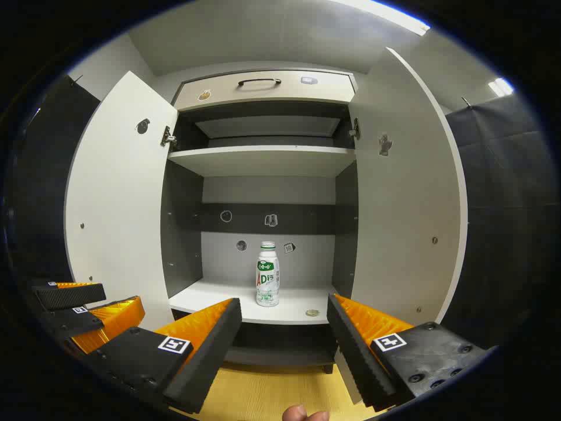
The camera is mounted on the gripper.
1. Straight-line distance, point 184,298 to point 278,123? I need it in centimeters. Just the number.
67.7
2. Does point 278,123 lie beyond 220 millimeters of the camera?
yes
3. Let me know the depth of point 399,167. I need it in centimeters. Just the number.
22.1
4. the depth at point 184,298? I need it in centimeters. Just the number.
43.4
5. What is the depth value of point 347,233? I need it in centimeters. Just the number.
48.8
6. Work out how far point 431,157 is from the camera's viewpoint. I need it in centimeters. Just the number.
15.0
